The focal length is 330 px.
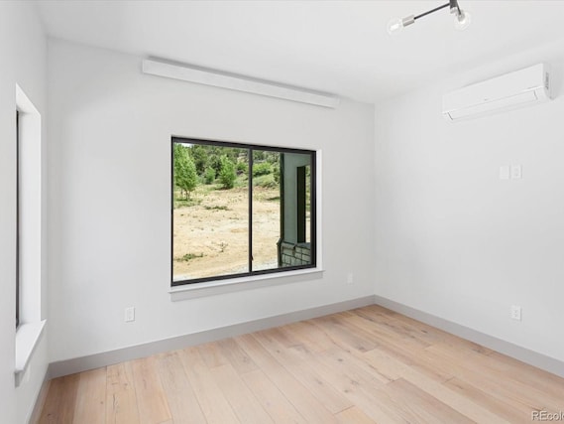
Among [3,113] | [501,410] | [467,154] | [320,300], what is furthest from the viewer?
[320,300]

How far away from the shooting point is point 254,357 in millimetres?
2683

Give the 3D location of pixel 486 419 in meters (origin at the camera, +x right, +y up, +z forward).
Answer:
(1.22, -1.24, 1.95)

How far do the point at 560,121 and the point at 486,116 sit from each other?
55cm

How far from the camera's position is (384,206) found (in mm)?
3939

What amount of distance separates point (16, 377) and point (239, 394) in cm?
126

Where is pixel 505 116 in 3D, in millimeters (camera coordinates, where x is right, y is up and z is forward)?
(1895, 808, 2788)

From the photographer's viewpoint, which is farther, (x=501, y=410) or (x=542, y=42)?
(x=542, y=42)

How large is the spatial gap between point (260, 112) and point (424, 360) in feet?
8.64

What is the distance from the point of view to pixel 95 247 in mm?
2490

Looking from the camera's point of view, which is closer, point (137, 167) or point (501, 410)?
point (501, 410)

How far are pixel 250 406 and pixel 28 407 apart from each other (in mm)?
1256

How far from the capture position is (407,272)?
3.66 metres

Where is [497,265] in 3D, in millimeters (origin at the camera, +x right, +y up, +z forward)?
(1883, -469, 2872)

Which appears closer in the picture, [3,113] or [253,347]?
[3,113]

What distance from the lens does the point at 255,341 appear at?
118 inches

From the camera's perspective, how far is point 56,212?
2.36 metres

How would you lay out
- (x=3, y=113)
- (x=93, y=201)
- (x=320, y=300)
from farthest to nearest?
(x=320, y=300)
(x=93, y=201)
(x=3, y=113)

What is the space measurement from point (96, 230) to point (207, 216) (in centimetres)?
103

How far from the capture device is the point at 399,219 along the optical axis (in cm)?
375

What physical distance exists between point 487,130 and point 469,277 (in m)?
1.35

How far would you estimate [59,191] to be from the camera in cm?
237

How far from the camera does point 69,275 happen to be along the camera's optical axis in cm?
241
